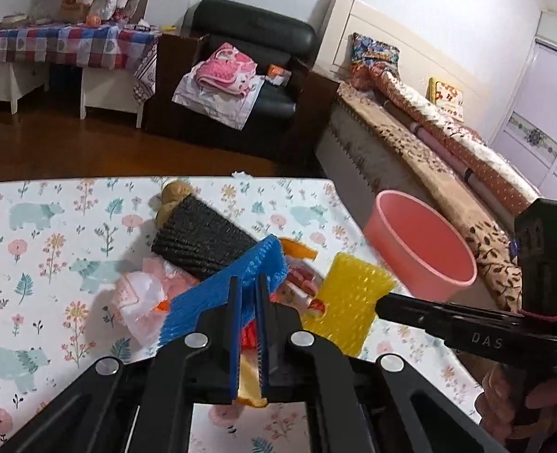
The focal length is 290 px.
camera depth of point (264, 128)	137.3 cm.
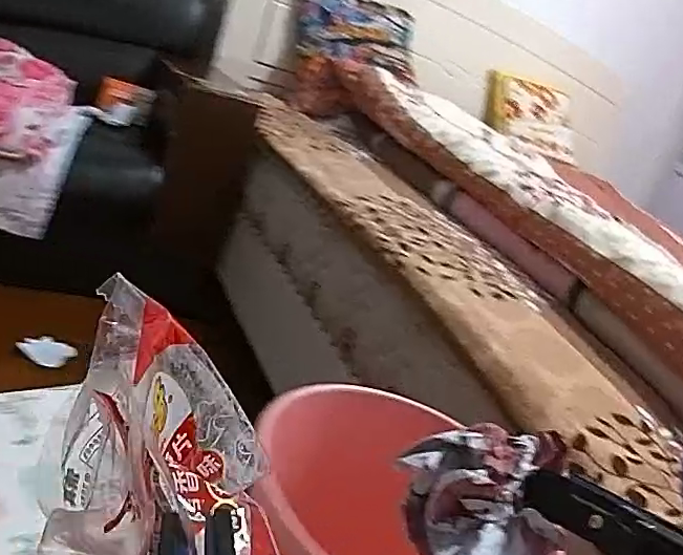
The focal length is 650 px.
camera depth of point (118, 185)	128.9 cm.
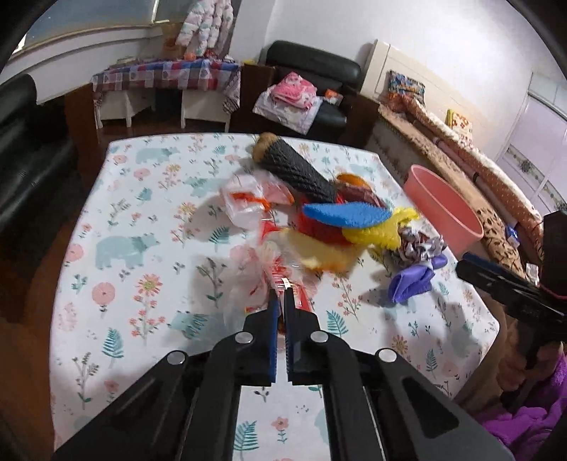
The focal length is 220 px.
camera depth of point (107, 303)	12.6 cm.
